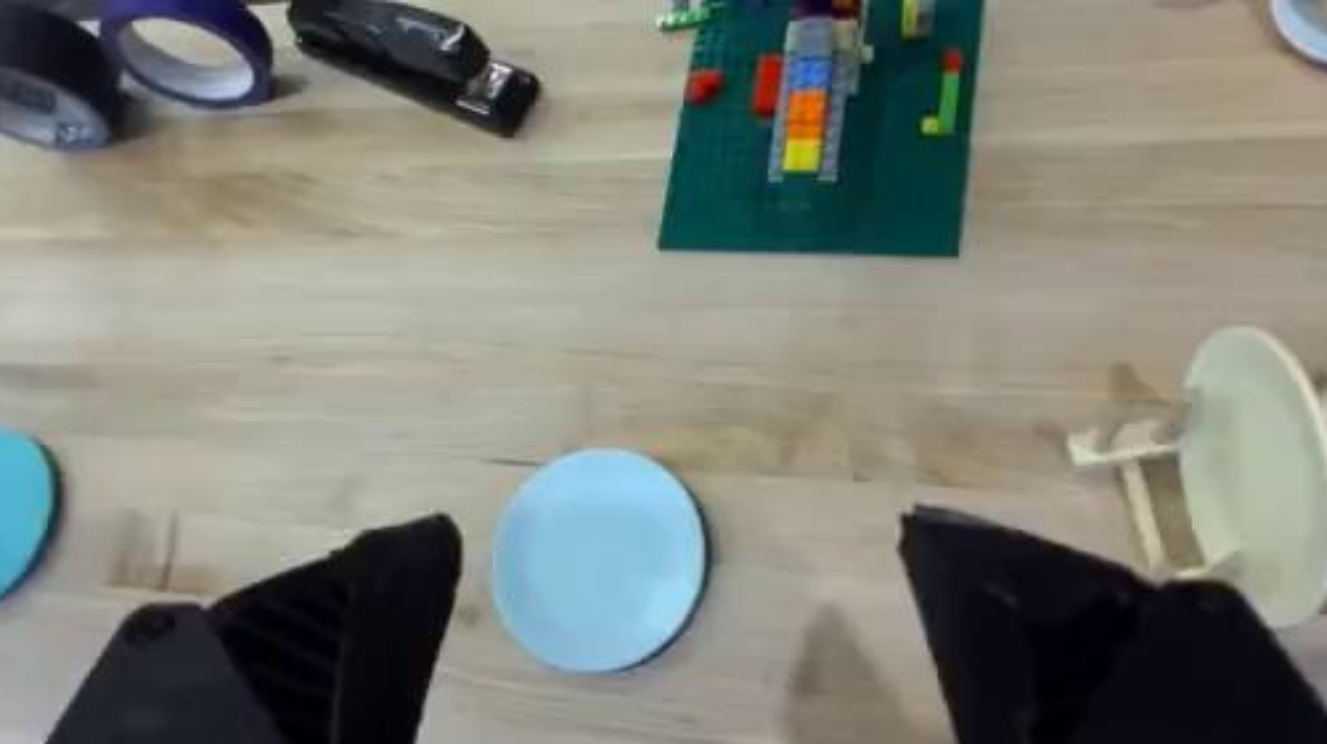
Q1. The pale blue plate seen at (599, 554) is how far from the camera (inches)?
A1. 19.4

Q2. Hey, how wide's the pale blue plate seen at (599, 554) (inches)?
A2. 4.6

Q3. Find the distance between the small wooden dish rack and the camera. Give it in inches.
A3. 17.2

Q4. how far is the pale blue plate seen at (599, 554) from the small wooden dish rack seen at (1153, 464) in real life
Give it in inches.
A4. 10.4

